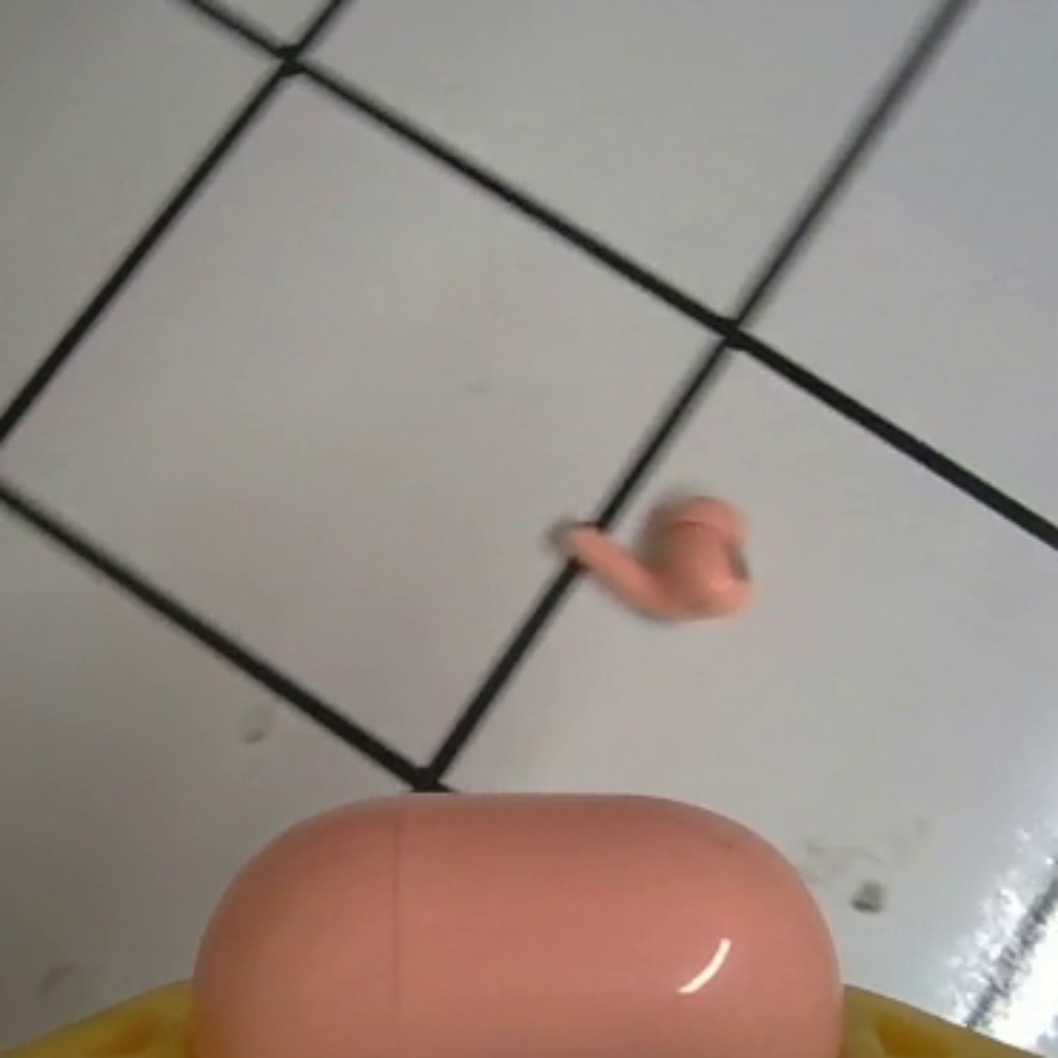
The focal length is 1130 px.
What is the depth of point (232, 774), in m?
0.194
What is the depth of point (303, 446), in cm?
20.4
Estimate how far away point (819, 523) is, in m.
0.203
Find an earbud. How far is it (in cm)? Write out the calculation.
Pixel: (688, 577)
Opposite edges: (599, 579), (739, 551)
Size in pixels = sqrt((739 - 599)^2 + (579 - 551)^2) = 143 px
Physical size: about 2.4 cm
Distance = focal length * physical size / size in pixels = 1130 * 2.4 / 143 = 19.0 cm
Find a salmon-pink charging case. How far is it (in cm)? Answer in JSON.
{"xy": [523, 1036], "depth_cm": 6.8}
